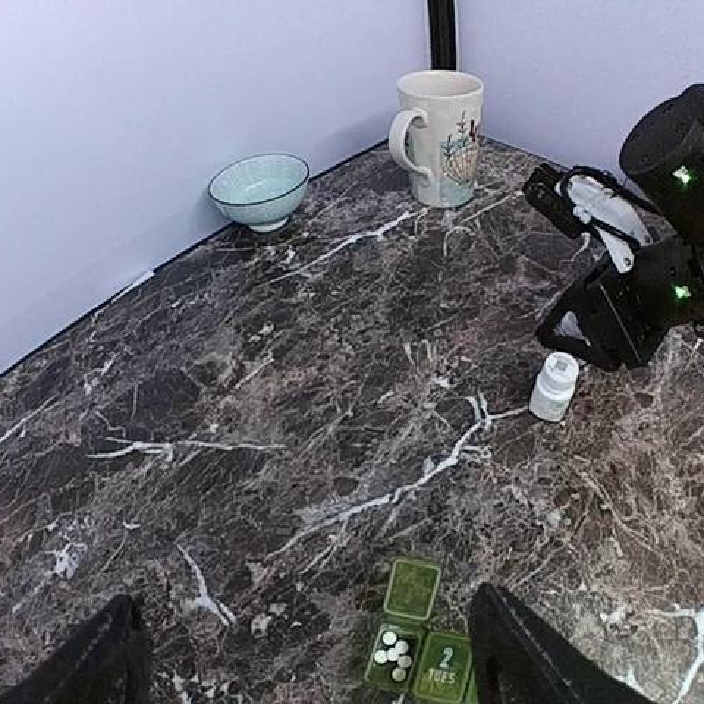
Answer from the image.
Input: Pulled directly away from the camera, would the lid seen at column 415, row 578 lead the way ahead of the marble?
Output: no
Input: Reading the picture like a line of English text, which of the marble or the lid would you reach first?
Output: the marble
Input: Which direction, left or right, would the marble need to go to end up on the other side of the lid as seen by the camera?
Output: right
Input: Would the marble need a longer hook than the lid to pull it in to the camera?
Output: yes
